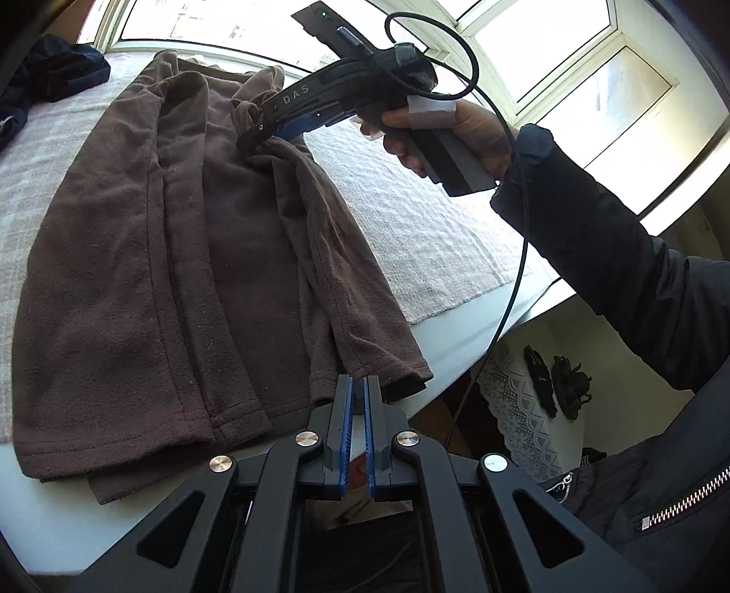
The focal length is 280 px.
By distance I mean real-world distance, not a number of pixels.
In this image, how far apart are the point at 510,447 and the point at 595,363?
69.3 centimetres

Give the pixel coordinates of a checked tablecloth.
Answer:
[411,205]

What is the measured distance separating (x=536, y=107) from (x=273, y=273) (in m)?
1.502

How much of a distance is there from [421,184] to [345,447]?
1.774 feet

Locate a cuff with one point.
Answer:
[402, 379]

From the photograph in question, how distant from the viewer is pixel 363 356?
6.01 inches

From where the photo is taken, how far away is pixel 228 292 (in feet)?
0.472

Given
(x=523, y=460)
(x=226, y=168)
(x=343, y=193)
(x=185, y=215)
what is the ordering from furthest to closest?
(x=523, y=460)
(x=343, y=193)
(x=226, y=168)
(x=185, y=215)

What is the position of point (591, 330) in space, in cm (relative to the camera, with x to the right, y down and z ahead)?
(103.8, 9.6, 96.1)

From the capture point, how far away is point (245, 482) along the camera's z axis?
6.0cm

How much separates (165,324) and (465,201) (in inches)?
29.38

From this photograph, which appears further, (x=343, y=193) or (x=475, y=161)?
(x=343, y=193)

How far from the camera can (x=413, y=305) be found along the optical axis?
0.271 m

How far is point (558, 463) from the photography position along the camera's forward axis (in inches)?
23.94

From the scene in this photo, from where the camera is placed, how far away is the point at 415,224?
377 millimetres

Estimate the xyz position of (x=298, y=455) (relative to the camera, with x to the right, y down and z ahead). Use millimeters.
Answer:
(-18, 40, 69)

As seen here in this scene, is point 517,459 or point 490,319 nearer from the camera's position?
point 490,319

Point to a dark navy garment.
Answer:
(59,73)

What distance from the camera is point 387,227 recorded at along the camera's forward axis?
12.63 inches

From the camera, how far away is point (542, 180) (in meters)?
0.189
